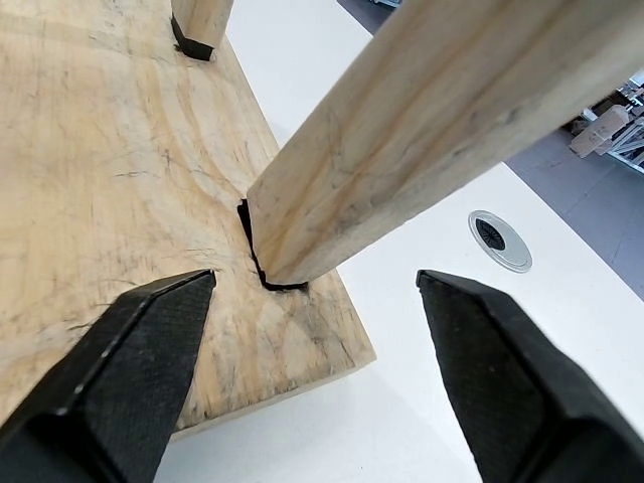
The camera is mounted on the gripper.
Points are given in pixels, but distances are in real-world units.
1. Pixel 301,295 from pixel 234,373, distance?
3.5 centimetres.
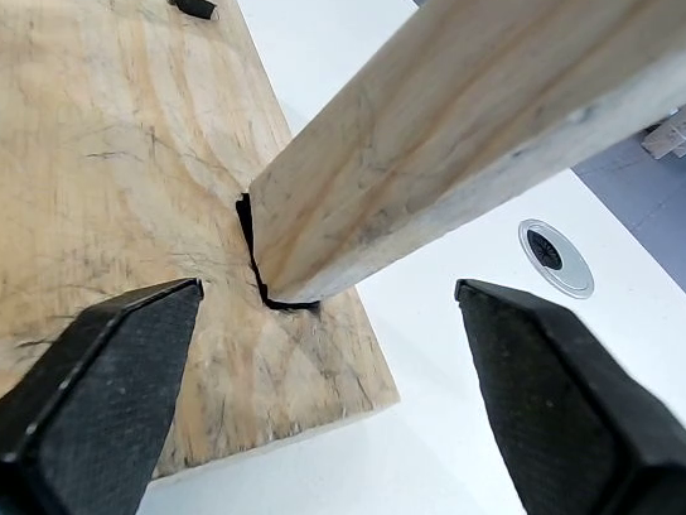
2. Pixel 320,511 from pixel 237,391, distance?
4.4 centimetres.
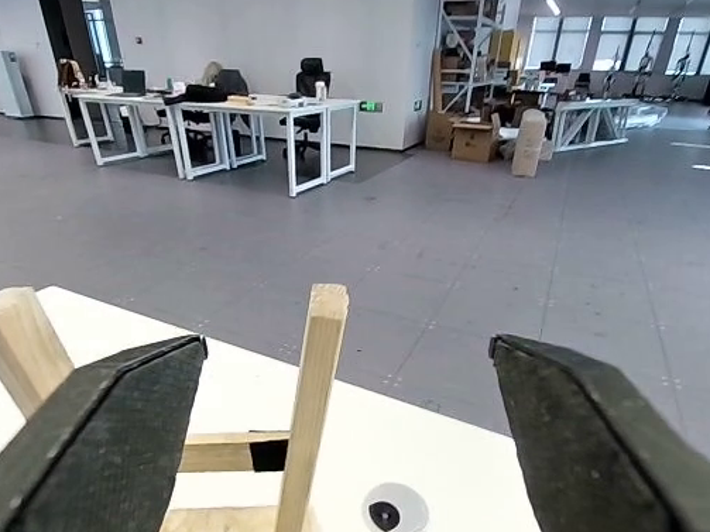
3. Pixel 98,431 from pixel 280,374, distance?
48.7 centimetres.
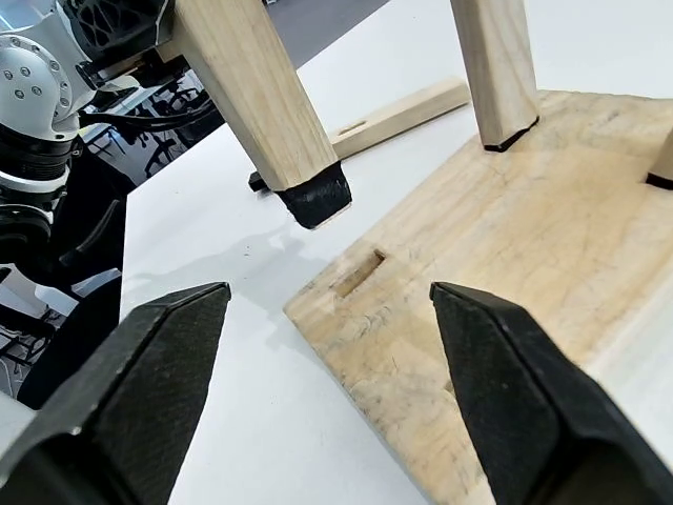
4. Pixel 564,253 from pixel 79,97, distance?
29.6 centimetres.
